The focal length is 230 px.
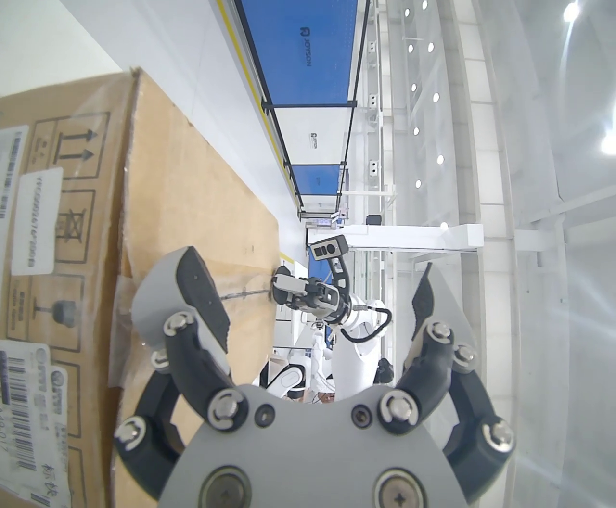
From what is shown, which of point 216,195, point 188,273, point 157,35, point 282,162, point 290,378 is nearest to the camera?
point 188,273

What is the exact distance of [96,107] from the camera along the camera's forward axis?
98mm

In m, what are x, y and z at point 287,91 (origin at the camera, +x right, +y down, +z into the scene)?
(-0.313, -1.898, 2.614)

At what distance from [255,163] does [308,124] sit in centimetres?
105.7

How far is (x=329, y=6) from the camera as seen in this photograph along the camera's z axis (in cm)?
171.9

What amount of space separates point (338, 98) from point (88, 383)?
10.602 ft

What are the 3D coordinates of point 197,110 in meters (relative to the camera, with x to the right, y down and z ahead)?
(-0.774, -0.953, 1.479)

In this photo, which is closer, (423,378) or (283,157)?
(423,378)

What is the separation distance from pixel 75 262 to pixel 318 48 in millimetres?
2796

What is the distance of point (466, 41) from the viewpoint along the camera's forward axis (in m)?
4.867

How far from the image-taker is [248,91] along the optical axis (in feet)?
7.675

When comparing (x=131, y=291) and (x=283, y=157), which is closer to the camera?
(x=131, y=291)

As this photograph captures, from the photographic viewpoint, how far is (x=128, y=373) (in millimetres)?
97

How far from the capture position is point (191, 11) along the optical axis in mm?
1299

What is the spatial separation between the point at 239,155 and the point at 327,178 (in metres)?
2.737

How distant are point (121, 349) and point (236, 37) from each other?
273.5 centimetres

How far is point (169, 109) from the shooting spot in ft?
0.393

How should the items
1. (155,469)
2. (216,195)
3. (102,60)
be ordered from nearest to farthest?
(155,469) < (216,195) < (102,60)

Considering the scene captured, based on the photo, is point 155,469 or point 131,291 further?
point 131,291

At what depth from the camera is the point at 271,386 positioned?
75.32 inches

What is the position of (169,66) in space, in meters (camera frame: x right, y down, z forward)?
(-0.791, -1.022, 1.177)

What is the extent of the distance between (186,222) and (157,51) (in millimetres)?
1558

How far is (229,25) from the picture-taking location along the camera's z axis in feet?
5.800
